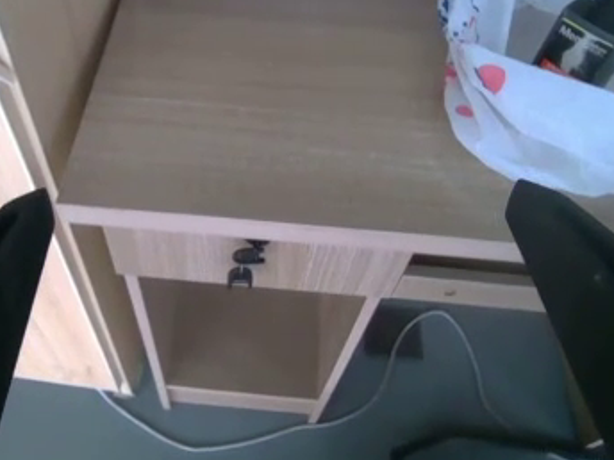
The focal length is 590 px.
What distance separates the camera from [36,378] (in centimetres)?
95.9

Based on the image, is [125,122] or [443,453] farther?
[443,453]

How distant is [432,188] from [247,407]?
26.87 inches

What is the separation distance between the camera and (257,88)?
56.4 cm

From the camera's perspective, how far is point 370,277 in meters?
0.583

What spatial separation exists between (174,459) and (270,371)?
22.7 cm

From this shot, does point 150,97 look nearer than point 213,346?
Yes

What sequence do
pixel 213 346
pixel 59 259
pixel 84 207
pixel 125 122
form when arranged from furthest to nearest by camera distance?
pixel 213 346, pixel 59 259, pixel 125 122, pixel 84 207

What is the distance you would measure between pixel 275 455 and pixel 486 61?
769 mm

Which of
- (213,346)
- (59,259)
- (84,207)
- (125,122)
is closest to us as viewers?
(84,207)

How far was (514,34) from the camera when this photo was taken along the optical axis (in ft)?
2.105

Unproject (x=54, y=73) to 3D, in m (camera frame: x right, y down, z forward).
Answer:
(-0.218, -0.135, 0.491)

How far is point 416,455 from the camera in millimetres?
1070

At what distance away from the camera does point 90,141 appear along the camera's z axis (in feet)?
1.648

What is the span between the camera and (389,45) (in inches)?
24.58

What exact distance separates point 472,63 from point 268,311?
25.40 inches

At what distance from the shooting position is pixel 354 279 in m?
0.586

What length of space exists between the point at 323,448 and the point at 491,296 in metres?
0.557

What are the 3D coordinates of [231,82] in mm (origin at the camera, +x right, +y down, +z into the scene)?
(-74, -139, 565)

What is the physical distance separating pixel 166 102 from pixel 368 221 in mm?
215

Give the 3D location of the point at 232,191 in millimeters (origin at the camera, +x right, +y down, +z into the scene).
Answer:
(-63, -31, 492)

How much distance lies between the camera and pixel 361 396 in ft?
3.661
